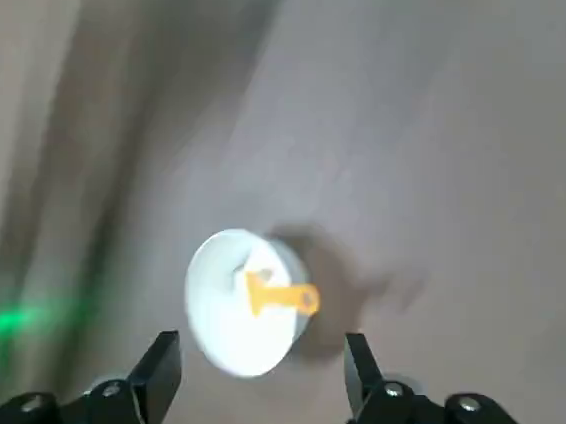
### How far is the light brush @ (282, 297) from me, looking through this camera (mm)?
It's 297 mm away.

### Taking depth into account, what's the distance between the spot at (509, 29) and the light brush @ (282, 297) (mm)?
roughly 238 mm

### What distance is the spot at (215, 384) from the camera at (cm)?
It's about 41.0 cm away.

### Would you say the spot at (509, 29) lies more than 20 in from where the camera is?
no

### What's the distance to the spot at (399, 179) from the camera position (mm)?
Estimated at 286 mm.

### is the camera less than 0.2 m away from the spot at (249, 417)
no

